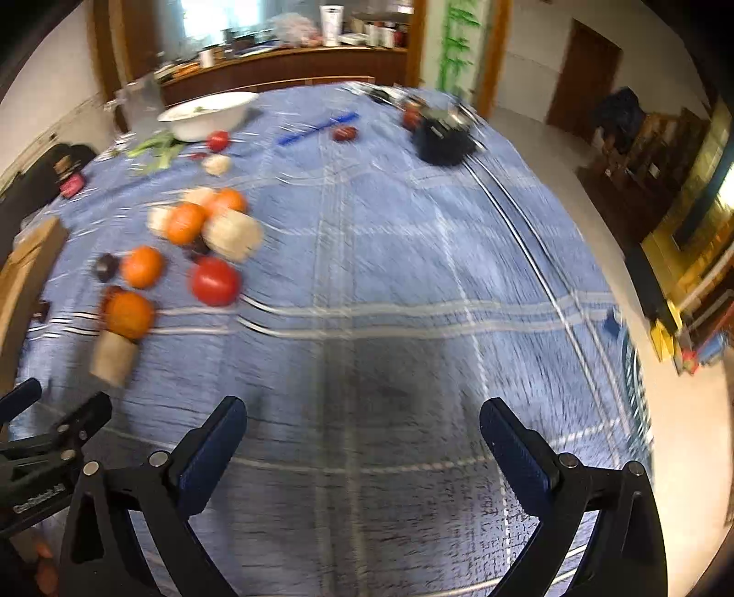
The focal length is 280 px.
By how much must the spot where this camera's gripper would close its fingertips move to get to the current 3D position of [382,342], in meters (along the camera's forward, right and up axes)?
(0.022, 0.009, 0.022)

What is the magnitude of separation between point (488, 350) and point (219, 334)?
15.5cm

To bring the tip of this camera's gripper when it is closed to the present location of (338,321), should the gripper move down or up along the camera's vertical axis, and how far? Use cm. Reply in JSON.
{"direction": "up", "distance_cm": 3.4}

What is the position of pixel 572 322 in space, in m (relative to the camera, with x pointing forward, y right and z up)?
(0.147, 0.136, -0.003)

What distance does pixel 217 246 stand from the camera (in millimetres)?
165

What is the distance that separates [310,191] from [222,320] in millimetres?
138

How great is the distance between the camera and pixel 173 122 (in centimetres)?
25.3

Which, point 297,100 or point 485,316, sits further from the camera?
point 297,100

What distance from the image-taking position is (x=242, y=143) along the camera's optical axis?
286 mm

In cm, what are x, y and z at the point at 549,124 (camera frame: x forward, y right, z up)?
(284.1, 287.6, 295.8)

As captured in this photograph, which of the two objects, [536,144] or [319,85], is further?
[536,144]

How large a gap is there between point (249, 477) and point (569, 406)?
0.551 feet

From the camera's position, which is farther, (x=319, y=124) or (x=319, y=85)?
(x=319, y=85)

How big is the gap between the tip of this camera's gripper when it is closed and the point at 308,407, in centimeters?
2.9

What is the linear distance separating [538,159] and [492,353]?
2.91 metres

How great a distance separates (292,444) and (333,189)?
0.20m

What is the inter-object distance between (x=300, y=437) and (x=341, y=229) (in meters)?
0.14

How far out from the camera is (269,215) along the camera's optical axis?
208mm

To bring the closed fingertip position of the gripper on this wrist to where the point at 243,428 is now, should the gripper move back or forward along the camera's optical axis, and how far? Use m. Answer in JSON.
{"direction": "back", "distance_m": 0.030}

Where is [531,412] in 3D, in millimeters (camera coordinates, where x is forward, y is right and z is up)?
(121, 87, -49)

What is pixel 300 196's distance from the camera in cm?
22.3

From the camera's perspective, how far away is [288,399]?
134 mm

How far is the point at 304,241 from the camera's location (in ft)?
0.63

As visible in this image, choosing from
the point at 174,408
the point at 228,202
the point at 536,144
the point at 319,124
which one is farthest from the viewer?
the point at 536,144

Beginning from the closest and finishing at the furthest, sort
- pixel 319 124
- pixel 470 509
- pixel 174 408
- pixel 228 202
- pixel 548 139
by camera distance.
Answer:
pixel 470 509, pixel 174 408, pixel 228 202, pixel 319 124, pixel 548 139

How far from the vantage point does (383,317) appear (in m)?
0.16

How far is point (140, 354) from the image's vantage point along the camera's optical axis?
0.14 metres
